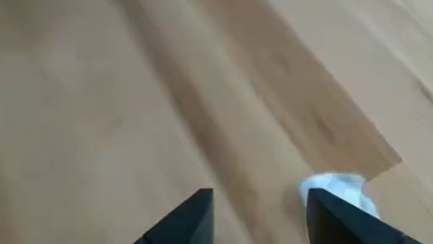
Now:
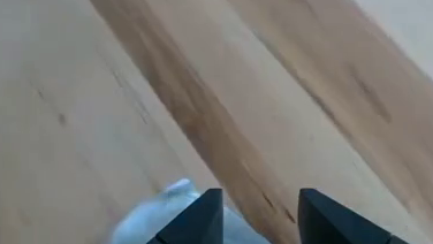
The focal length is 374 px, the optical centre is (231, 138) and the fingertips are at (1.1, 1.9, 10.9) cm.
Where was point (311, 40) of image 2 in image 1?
[287, 90]
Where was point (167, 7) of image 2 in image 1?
[193, 62]
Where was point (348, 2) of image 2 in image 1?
[316, 64]
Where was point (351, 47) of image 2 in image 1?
[314, 95]
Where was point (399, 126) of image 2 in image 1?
[341, 149]
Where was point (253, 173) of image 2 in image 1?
[241, 176]
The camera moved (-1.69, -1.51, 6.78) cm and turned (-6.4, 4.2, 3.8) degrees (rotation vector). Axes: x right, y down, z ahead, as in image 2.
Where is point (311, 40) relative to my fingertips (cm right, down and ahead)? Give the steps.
Same point in image 1: (287, 90)
Lens distortion: small
Corrected for the turn = (287, 90) rotated by (6.4, -4.2, -3.8) degrees = (255, 45)
Shift in x = 255 − 311 = -56 px
Pixels from centre = 255 − 231 = 24 px
Depth = (focal length × move right − pixels from centre × move ahead) ÷ shift = (374 × (-1.69) − 24 × 6.78) ÷ (-56) = (-632.06 − 162.72) ÷ (-56) = -794.78 ÷ (-56) = 14.2 cm
Right of the camera = (x − centre x) × depth ÷ focal length = (311 − 231) × 14.2 ÷ 374 = 3.0 cm
Down from the camera = (y − centre y) × depth ÷ focal length = (40 − 138) × 14.2 ÷ 374 = -3.7 cm
From the fingertips = (right, down, depth) − fingertips = (3.0, -3.7, 14.2) − (1.1, 1.9, 10.9) = (1.9, -5.6, 3.3) cm
Between the fingers? no
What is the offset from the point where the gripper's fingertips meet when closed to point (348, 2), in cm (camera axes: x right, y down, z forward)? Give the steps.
Same point in image 1: (316, 64)
Lens distortion: small
Corrected for the turn = (316, 64) rotated by (6.4, -4.2, -3.8) degrees = (283, 16)
Shift in x = 283 − 348 = -65 px
Pixels from centre = 283 − 231 = 52 px
Depth = (focal length × move right − pixels from centre × move ahead) ÷ shift = (374 × (-1.69) − 52 × 6.78) ÷ (-65) = (-632.06 − 352.56) ÷ (-65) = -984.62 ÷ (-65) = 15.1 cm
Right of the camera = (x − centre x) × depth ÷ focal length = (348 − 231) × 15.1 ÷ 374 = 4.7 cm
Down from the camera = (y − centre y) × depth ÷ focal length = (2 − 138) × 15.1 ÷ 374 = -5.5 cm
From the fingertips = (right, down, depth) − fingertips = (4.7, -5.5, 15.1) − (1.1, 1.9, 10.9) = (3.6, -7.4, 4.2) cm
Between the fingers? no
